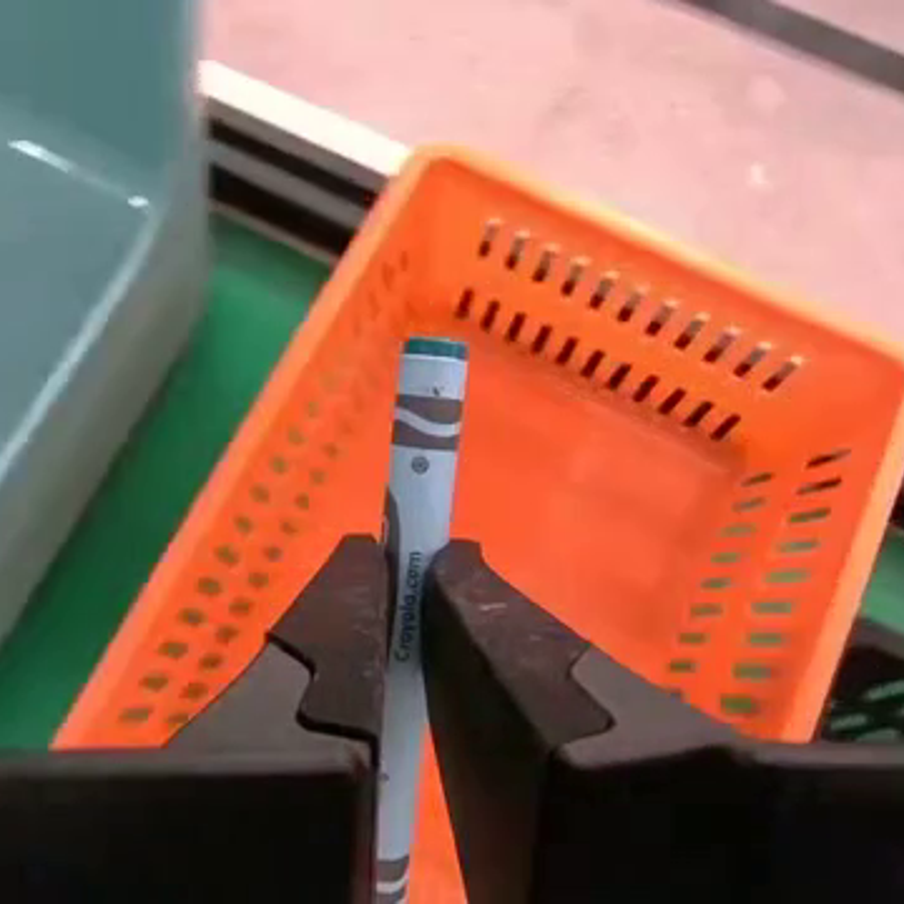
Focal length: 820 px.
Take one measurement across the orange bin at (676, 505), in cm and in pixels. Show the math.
True span: about 11.4 cm
Opposite edges: (237, 435), (822, 703)
Span in pixels = sqrt((822 - 237)^2 + (703 - 435)^2) = 643 px
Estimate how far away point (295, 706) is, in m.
0.06
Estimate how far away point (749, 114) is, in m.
1.00
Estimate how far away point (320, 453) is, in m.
0.19
